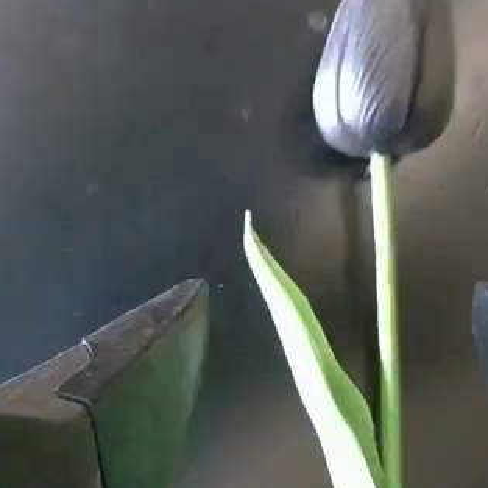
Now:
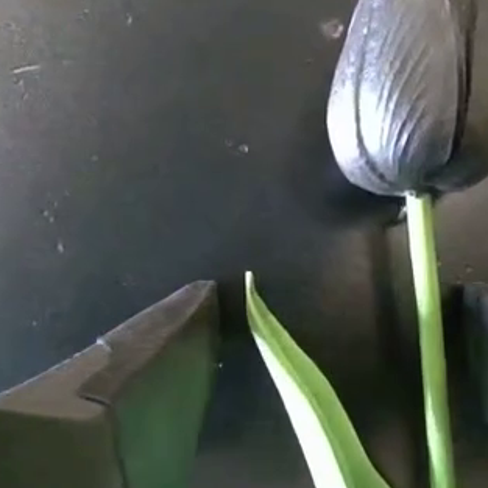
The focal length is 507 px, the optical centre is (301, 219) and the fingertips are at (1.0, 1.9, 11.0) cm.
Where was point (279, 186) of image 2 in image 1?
[272, 149]
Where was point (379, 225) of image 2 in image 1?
[349, 180]
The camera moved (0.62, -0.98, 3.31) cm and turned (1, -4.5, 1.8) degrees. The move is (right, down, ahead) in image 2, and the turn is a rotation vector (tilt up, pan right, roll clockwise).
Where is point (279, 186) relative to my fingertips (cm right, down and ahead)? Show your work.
In image 1: (272, 149)
Lens distortion: small
With the camera's turn undone = (272, 149) rotated by (-1, 4.5, -1.8) degrees = (310, 158)
Shift in x = 310 − 279 = 31 px
Pixels from centre = 310 − 301 = 9 px
Depth = (focal length × move right − pixels from centre × move ahead) / shift = (507 × 0.62 − 9 × 3.31) / 31 = (314.34 − 29.79) / 31 = 284.55 / 31 = 9.2 cm
Right of the camera = (x − centre x) × depth / focal length = (279 − 301) × 9.2 / 507 = -0.4 cm
Down from the camera = (y − centre y) × depth / focal length = (186 − 219) × 9.2 / 507 = -0.6 cm
From the fingertips = (right, down, depth) − fingertips = (-0.4, -0.6, 9.2) − (1.0, 1.9, 11.0) = (-1.4, -2.5, -1.8) cm
Between the fingers? no
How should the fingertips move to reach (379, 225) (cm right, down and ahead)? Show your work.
In image 1: (349, 180)
Lens distortion: small
With the camera's turn undone = (349, 180) rotated by (-1, 4.5, -1.8) degrees = (388, 186)
Shift in y = 186 − 225 = -39 px
Pixels from centre = 186 − 219 = -33 px
Depth = (focal length × move down − pixels from centre × move ahead) / shift = (507 × (-0.98) − (-33) × 3.31) / (-39) = (-496.86 − (-109.23)) / (-39) = -387.63 / (-39) = 9.9 cm
Right of the camera = (x − centre x) × depth / focal length = (379 − 301) × 9.9 / 507 = 1.5 cm
Down from the camera = (y − centre y) × depth / focal length = (225 − 219) × 9.9 / 507 = 0.1 cm
From the fingertips = (right, down, depth) − fingertips = (1.5, 0.1, 9.9) − (1.0, 1.9, 11.0) = (0.5, -1.8, -1.1) cm
Between the fingers? no
